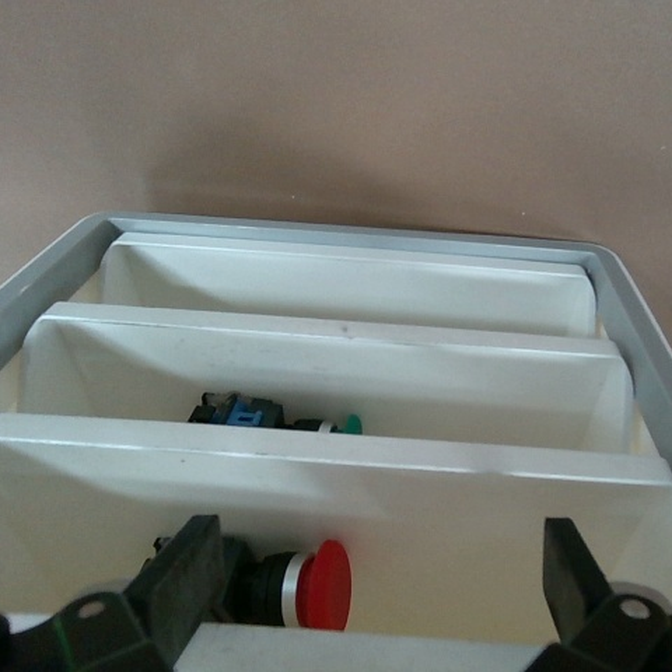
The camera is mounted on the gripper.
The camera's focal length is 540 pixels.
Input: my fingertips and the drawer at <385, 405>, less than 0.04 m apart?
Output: No
